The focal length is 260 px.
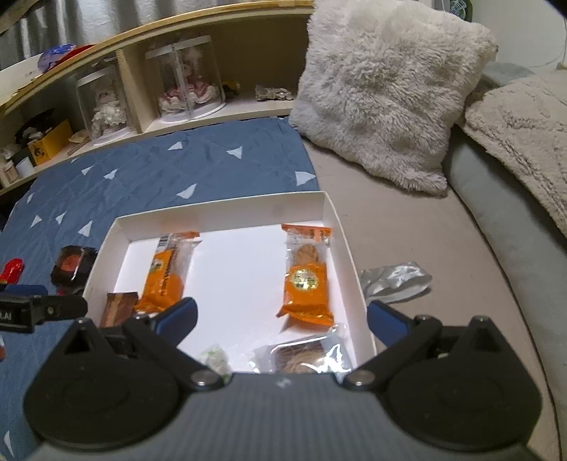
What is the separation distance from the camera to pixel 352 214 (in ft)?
1.341

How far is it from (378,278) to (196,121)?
1.836 ft

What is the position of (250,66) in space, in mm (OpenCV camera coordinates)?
(-106, -561, 710)

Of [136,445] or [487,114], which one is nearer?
[136,445]

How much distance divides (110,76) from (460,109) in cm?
82.0

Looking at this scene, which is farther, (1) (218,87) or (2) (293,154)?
(1) (218,87)

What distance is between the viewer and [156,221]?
0.357m

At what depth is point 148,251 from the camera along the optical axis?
36.0cm

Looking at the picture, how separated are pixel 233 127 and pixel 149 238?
1.089 ft

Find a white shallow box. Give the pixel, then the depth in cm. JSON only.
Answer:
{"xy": [226, 212], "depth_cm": 36.1}

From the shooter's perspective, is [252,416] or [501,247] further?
[501,247]

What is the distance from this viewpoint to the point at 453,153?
0.404m

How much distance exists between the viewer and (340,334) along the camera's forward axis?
0.264 metres

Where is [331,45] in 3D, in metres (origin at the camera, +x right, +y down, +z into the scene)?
(0.089, -0.356, 0.379)

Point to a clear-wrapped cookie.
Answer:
(301, 356)

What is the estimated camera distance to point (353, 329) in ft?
0.843

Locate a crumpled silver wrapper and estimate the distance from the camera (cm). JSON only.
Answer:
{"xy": [397, 279], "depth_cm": 31.5}

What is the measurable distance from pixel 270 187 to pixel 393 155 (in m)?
0.220

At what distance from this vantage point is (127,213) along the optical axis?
41.3cm

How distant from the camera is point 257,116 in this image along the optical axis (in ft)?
1.998
